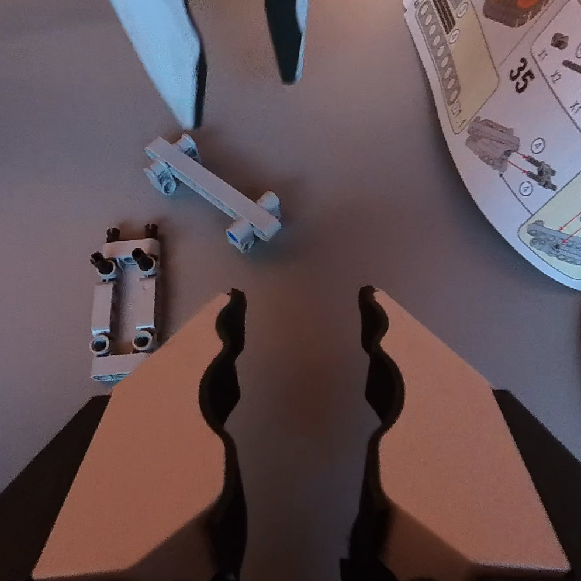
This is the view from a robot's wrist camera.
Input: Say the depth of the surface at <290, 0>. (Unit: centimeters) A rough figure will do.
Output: Approx. 18 centimeters.
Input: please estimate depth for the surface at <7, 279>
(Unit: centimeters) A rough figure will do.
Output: Approx. 20 centimeters.
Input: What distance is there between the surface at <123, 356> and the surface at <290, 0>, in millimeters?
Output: Approx. 141 millimeters.
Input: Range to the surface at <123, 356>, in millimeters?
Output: Approx. 172 millimeters.
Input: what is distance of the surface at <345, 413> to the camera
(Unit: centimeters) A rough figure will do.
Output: Approx. 16 centimeters.
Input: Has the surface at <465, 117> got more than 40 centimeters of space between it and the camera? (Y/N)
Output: N.
